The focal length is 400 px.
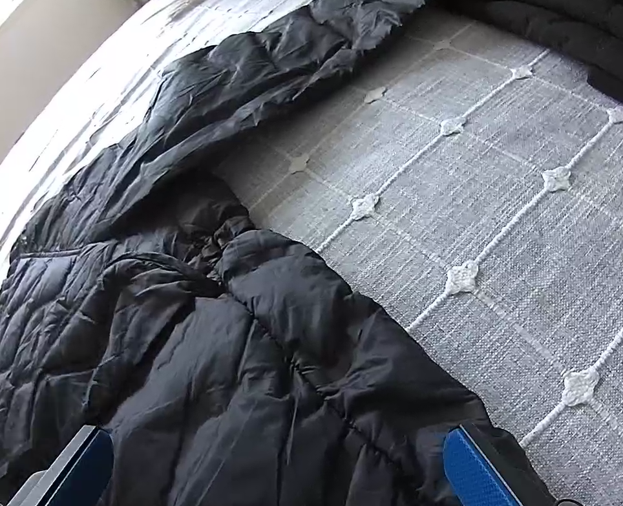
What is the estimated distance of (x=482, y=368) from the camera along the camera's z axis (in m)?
0.15

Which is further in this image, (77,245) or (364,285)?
(77,245)

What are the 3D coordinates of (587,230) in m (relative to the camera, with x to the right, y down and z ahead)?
(0.128, -0.016, 0.155)

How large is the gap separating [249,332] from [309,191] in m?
0.11

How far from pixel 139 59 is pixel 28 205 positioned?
346 mm

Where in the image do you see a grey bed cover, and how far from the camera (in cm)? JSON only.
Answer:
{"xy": [568, 260], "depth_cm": 15.3}

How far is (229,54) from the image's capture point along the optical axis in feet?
1.14

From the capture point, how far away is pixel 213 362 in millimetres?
162

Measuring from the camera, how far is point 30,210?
56.2 cm

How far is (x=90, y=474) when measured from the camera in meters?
0.08

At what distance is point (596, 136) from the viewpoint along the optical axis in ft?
0.57

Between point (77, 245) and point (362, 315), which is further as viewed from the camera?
point (77, 245)

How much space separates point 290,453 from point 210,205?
0.18 meters

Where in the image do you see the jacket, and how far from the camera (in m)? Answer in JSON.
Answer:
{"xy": [227, 388], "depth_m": 0.153}

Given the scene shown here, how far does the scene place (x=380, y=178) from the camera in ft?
0.74

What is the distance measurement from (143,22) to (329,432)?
3.719 ft

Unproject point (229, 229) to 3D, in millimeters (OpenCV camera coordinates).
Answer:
(-49, -15, 241)

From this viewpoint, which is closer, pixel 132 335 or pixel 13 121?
pixel 132 335

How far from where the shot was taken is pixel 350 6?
326mm
